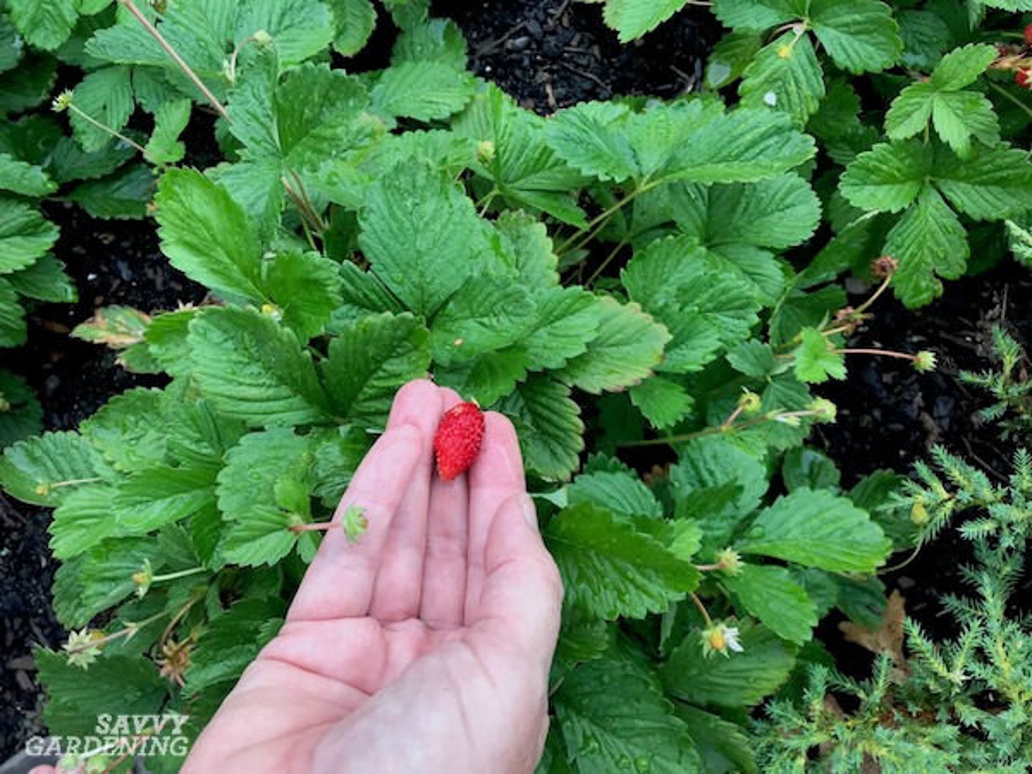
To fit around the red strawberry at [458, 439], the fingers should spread 0.5 inches.
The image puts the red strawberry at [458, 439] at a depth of 14.5 inches.
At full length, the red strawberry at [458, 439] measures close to 0.9 inches.
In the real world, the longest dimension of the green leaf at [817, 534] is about 1.7 inches.
